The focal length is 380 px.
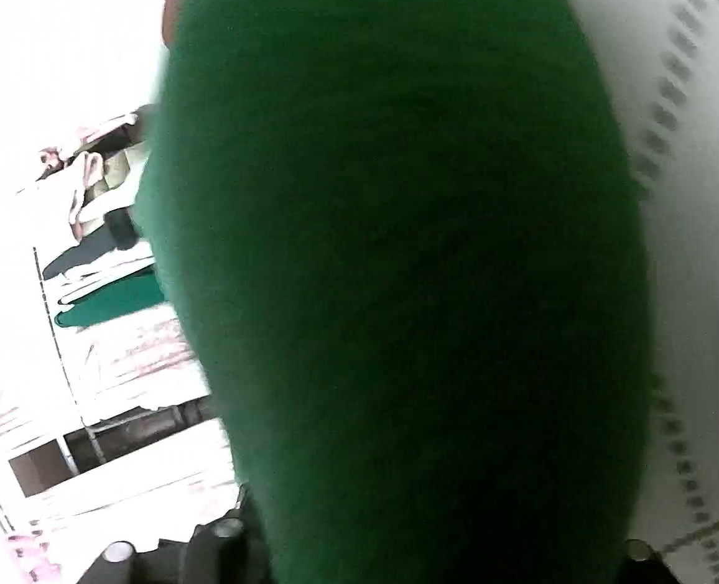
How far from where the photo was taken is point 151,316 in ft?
4.959

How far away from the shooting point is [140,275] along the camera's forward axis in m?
1.483

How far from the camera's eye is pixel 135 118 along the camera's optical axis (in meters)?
1.466

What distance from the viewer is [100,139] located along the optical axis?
4.644ft

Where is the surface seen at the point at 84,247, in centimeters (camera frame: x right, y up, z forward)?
(-121.6, 24.5, 135.1)

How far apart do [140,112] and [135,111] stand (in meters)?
0.031

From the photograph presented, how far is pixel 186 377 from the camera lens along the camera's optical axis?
67.77 inches

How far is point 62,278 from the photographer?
1.338 metres

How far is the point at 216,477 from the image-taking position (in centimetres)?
168.1

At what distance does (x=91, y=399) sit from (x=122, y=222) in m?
0.971

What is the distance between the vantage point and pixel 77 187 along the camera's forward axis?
50.02 inches

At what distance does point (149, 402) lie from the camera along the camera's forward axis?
167.6 cm

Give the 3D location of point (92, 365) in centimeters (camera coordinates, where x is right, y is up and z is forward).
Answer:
(-139.4, -31.8, 158.2)

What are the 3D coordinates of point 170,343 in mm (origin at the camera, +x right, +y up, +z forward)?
(-945, -226, 1698)
